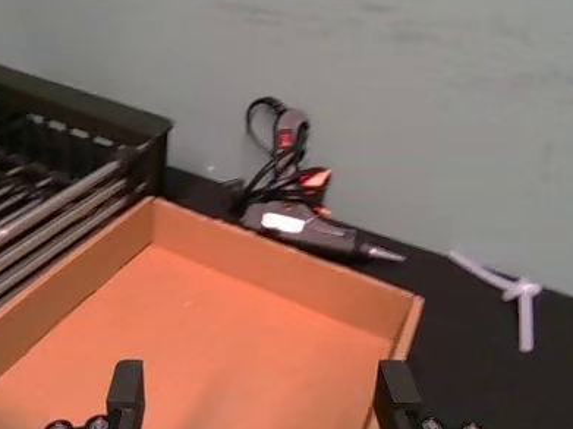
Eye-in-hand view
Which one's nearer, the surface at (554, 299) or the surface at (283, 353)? the surface at (283, 353)
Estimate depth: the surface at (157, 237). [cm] 43.1 cm
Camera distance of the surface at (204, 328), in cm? 37.0 cm
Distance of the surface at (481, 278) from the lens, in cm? 46.3 cm
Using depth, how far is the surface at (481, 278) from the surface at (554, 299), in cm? 5.4 cm
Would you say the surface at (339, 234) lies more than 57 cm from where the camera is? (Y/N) N
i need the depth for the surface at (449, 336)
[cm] 40.0 cm
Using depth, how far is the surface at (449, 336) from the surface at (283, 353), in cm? 11.8 cm
